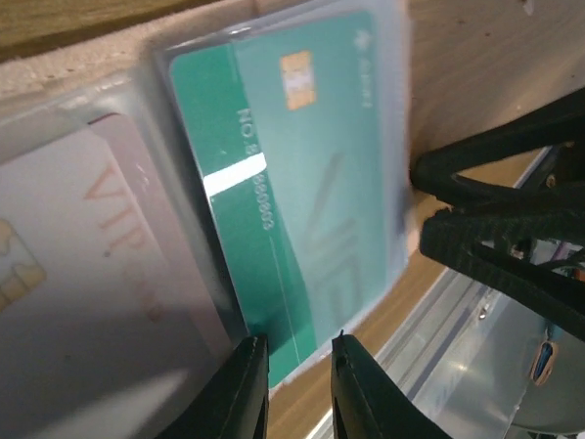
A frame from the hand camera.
**Question:** Give the depth of the pale pinkish card at (74, 278) relative to the camera. Use mm. Not visible? Then just say "unknown".
**Answer:** Around 67 mm.

**Question:** Would point (6, 431) be more than 100 mm from the camera in this shot?
**Answer:** No

